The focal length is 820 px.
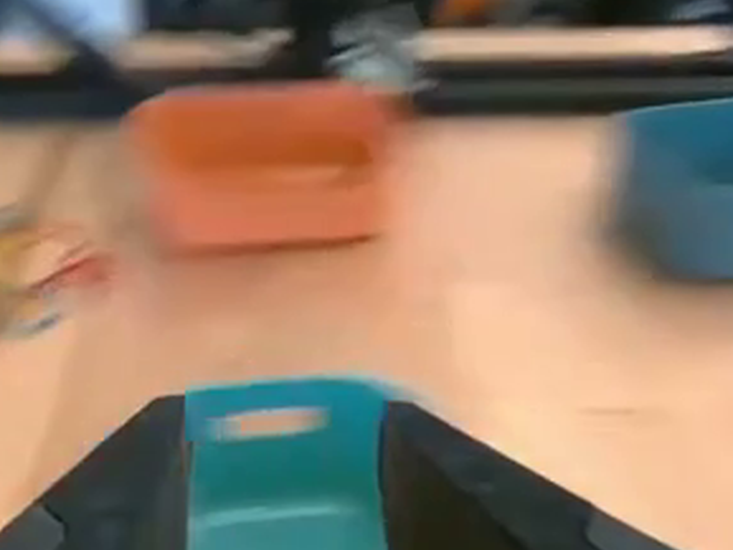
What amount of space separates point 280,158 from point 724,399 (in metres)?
0.285

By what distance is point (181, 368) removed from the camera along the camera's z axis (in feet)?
1.270

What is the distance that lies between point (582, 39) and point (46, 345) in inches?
22.59

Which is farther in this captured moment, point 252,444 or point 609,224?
point 609,224

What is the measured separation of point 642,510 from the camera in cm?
34.5

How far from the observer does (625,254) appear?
1.642 feet

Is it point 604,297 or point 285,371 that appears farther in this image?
point 604,297

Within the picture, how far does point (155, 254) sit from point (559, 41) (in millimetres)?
457

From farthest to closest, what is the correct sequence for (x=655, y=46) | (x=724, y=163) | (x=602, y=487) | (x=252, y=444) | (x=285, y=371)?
(x=655, y=46) > (x=724, y=163) > (x=285, y=371) > (x=602, y=487) > (x=252, y=444)

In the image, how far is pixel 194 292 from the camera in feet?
1.438

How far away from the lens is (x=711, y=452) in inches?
14.79

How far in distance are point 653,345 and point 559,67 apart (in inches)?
12.84

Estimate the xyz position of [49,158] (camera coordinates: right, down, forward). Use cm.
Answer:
(-22.5, -8.4, 55.7)

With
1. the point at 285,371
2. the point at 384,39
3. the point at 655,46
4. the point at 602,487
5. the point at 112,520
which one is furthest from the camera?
the point at 655,46

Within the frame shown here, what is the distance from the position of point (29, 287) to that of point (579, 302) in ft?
0.969

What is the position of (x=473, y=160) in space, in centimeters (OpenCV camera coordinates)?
(6.9, -7.8, 58.9)

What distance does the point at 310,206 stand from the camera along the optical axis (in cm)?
46.2

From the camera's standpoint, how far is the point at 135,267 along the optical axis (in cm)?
45.4

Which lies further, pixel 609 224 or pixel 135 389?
pixel 609 224

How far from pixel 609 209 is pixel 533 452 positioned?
0.223 metres

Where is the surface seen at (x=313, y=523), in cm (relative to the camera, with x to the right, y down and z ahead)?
(-2.1, 9.5, 31.5)

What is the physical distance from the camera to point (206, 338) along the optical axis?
1.334ft

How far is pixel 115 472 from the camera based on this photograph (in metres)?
0.078
